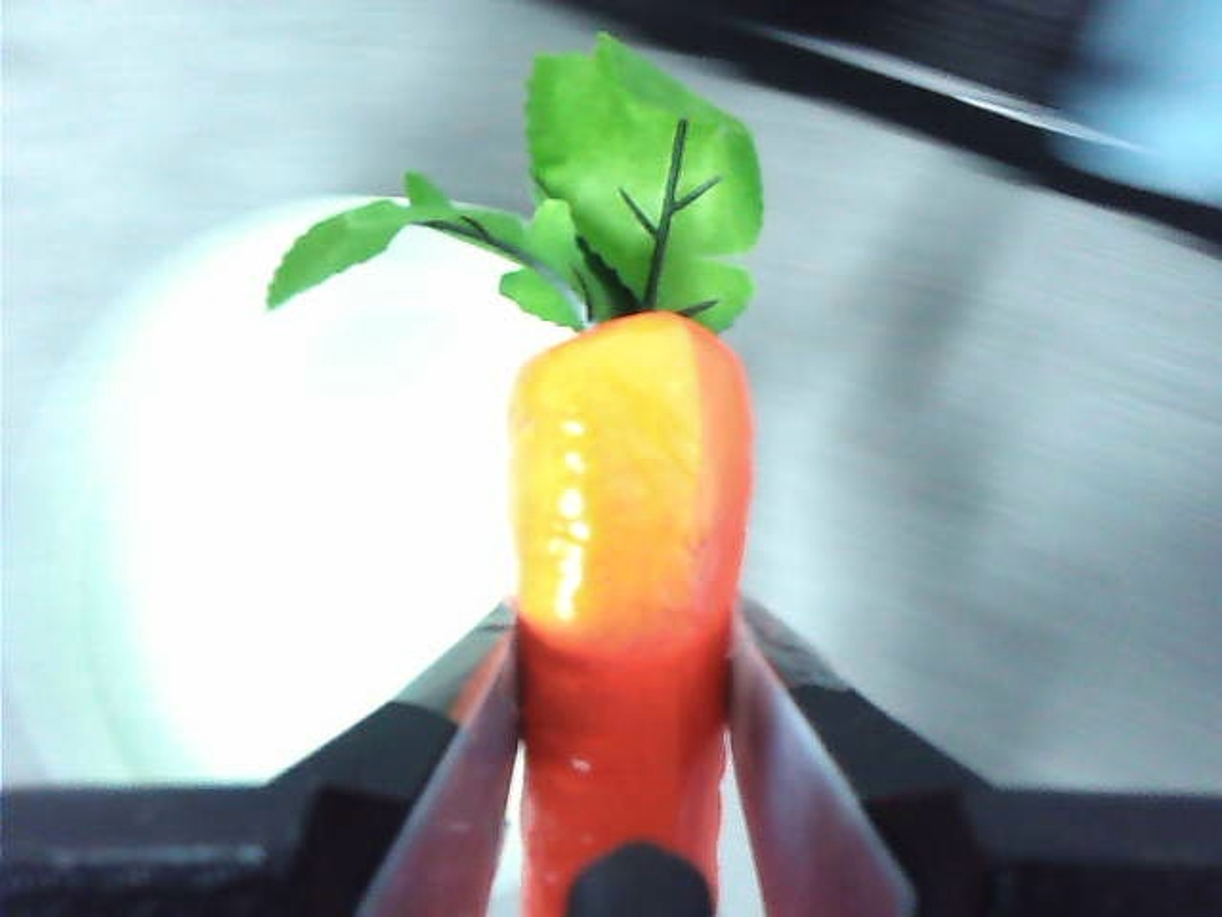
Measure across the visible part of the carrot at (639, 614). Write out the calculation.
Actual size ≈ 3.3 cm
Edges: (520, 614), (730, 614)
Size in the image = 730 − 520 = 210 px
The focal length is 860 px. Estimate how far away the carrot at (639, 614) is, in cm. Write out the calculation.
Distance = focal length × actual size / size in the image = 860 × 3.3 / 210 = 13.5 cm
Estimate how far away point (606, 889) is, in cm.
11.2
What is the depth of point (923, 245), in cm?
24.6
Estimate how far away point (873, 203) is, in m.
0.254
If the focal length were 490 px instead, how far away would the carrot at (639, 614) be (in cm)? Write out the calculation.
Distance = focal length × actual size / size in the image = 490 × 3.3 / 210 = 7.7 cm
